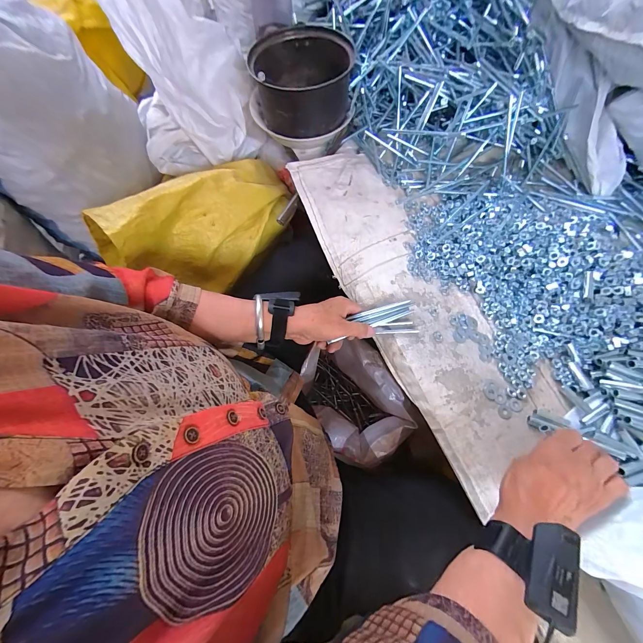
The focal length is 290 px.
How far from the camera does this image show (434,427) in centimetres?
41.1

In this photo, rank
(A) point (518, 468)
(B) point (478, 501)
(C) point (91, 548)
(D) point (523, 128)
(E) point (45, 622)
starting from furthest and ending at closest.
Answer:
(D) point (523, 128), (B) point (478, 501), (A) point (518, 468), (C) point (91, 548), (E) point (45, 622)

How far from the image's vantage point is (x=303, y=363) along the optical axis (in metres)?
0.61

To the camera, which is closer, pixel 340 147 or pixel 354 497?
pixel 354 497

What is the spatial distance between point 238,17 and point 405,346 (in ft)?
2.19

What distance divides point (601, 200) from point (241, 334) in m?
0.64

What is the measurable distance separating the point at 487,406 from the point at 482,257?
231 mm

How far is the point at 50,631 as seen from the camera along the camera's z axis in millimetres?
128

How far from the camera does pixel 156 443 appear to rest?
20.8 centimetres

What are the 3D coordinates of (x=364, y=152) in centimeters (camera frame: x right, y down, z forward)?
(8.4, -32.6, 56.0)

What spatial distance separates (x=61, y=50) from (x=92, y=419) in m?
0.53

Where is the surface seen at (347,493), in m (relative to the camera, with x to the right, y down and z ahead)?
(0.040, 0.268, 0.451)

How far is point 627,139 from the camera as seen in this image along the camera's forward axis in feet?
1.52

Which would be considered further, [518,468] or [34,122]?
[34,122]

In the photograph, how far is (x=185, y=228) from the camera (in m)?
0.48

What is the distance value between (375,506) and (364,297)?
316 millimetres

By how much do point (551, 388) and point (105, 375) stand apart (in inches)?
20.99

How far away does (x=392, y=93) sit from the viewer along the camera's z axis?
0.52m

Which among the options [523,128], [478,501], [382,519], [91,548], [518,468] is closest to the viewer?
[91,548]

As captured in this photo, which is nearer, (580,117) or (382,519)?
(382,519)

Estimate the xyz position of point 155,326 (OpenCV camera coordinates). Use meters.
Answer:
(-0.173, 0.005, 0.302)

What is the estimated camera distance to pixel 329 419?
0.61m

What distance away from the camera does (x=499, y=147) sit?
56.0cm
